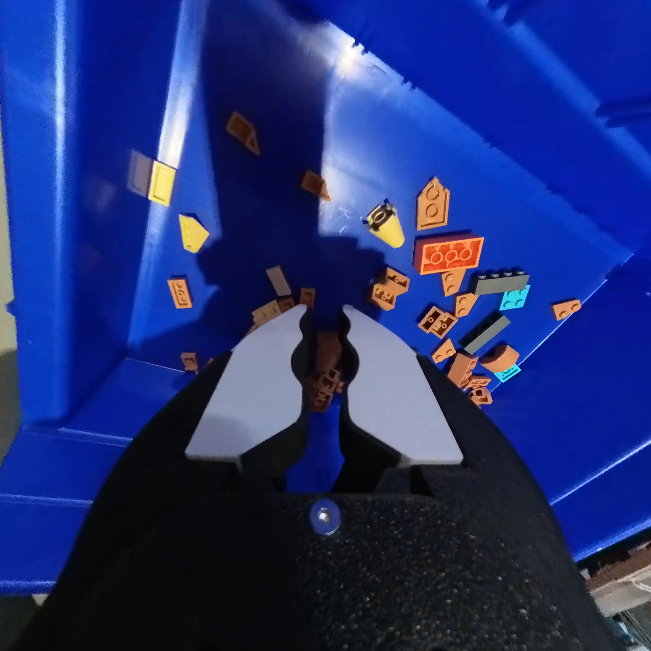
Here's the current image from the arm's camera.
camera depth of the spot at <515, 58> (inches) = 3
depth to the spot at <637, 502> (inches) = 6
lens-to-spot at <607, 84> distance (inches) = 3
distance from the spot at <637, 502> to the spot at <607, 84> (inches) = 8
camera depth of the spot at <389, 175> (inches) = 5
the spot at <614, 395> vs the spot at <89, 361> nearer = spot at <89, 361>
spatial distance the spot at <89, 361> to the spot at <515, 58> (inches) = 8
